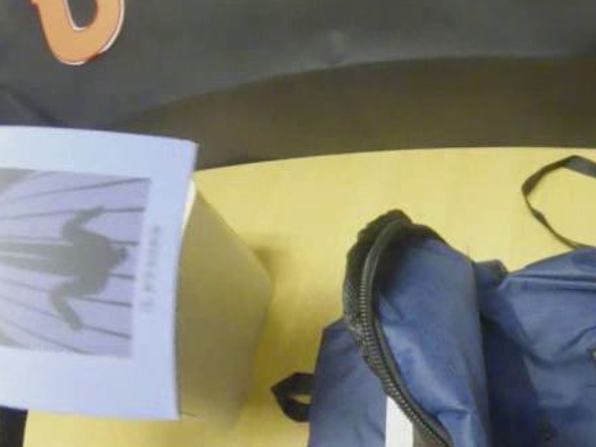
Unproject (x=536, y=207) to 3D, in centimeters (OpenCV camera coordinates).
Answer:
(28.3, -3.1, 48.9)

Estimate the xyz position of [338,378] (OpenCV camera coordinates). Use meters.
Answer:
(0.034, 0.166, 0.410)

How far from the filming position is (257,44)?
0.590 meters

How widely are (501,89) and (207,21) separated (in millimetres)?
437

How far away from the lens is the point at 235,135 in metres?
0.775

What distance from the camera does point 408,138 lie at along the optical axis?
0.643 m

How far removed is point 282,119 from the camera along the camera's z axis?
0.699 metres

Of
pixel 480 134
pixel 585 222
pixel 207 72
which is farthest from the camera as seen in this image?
pixel 207 72

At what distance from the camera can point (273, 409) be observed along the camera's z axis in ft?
1.557

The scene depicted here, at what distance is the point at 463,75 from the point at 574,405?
437 millimetres

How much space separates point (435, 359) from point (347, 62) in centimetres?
50.9

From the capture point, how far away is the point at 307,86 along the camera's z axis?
2.019ft

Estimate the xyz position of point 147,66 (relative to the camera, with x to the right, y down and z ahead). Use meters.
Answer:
(-0.283, -0.308, 0.700)

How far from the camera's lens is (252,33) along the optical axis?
22.75 inches

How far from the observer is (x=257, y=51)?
598mm

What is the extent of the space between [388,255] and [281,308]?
427mm

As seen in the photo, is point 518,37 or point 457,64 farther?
point 457,64

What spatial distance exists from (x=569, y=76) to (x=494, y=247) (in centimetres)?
25.1

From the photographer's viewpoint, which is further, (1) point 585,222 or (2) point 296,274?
(2) point 296,274

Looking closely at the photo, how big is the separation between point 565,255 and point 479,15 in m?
0.315

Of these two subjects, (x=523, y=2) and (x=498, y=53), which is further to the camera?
(x=498, y=53)

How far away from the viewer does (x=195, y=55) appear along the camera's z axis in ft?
2.152

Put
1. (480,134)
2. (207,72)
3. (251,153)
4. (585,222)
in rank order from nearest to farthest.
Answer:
(585,222)
(480,134)
(207,72)
(251,153)
